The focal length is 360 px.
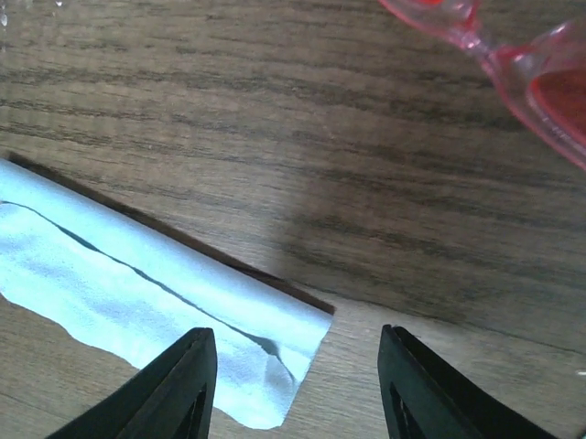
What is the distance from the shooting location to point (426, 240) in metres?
0.106

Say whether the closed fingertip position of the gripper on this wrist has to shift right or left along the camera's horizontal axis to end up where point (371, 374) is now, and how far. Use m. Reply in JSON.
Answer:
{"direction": "right", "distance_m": 0.026}

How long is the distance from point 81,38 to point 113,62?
14 mm

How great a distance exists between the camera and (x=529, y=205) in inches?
3.81

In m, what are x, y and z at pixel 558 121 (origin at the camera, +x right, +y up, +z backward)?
(0.068, 0.025, -0.090)

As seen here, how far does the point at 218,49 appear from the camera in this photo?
0.106 m

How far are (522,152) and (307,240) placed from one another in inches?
2.56

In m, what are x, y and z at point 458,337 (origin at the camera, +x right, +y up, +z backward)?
(0.052, -0.037, -0.111)

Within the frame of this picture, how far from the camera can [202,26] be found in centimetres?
10.5

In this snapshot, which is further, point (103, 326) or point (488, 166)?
point (103, 326)

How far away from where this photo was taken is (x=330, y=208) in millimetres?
110

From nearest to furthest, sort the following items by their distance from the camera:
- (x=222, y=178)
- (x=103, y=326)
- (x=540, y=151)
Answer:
(x=540, y=151) < (x=222, y=178) < (x=103, y=326)

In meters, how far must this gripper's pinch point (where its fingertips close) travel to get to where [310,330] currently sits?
0.026

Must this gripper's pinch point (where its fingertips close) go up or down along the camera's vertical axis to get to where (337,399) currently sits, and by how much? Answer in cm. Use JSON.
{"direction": "down", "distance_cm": 3.0}

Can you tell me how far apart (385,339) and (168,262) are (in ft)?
0.258

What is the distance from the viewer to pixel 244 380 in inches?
5.22

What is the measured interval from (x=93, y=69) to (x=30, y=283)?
9.1 cm

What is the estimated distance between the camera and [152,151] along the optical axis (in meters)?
0.120

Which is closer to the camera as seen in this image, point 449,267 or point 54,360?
point 449,267

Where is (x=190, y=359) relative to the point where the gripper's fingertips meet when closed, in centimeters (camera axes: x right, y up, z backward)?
(-2.2, 0.5, 2.1)

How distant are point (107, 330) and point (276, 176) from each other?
0.097 meters

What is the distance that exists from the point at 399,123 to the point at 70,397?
0.594ft

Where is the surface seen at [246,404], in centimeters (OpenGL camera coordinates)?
(-1.7, -7.1, -13.5)

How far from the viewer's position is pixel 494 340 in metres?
0.108

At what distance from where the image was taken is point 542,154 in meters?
0.093

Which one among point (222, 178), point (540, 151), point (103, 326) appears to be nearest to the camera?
point (540, 151)

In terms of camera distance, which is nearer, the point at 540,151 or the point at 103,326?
the point at 540,151
